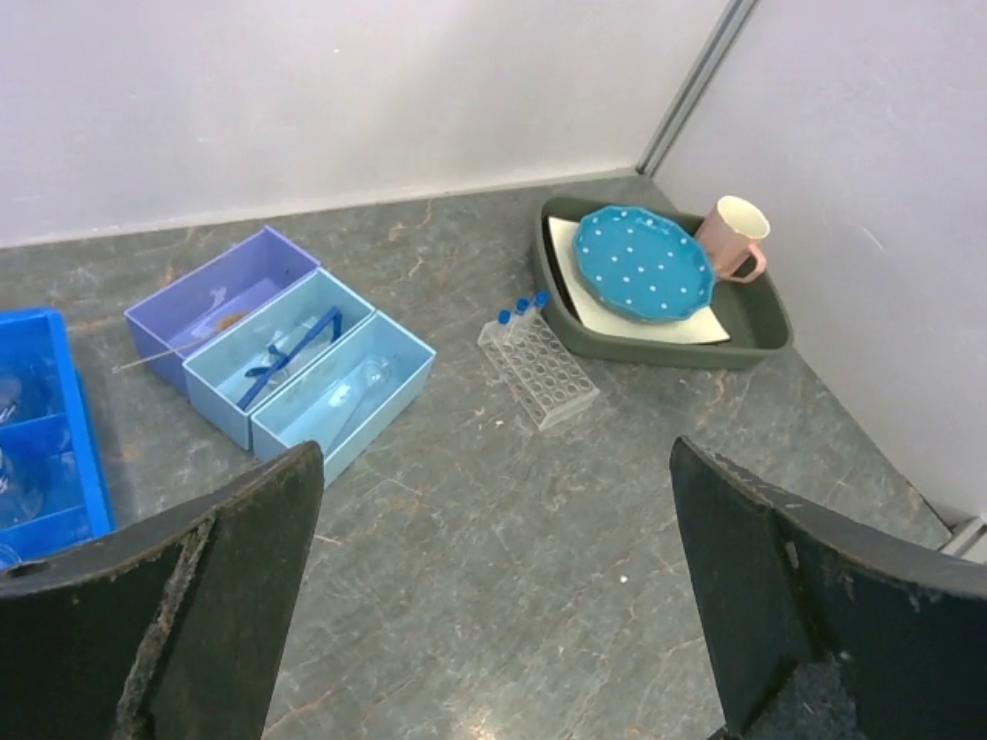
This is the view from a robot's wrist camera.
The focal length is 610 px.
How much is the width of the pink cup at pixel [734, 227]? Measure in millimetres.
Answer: 87 mm
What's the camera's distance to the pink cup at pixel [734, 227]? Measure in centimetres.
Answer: 81.1 cm
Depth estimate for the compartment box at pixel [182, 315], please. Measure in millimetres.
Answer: 579 mm
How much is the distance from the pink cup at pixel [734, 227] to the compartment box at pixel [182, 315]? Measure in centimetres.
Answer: 67.7 cm
